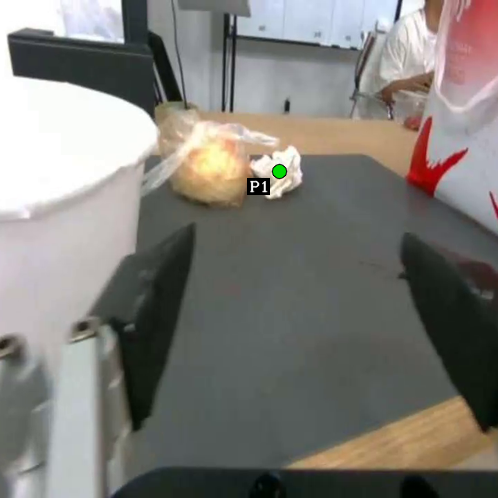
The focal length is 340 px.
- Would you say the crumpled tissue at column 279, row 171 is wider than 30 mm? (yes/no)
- yes
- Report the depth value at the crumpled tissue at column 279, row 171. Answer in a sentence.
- Measured from the camera, the crumpled tissue at column 279, row 171 is 407 mm away.
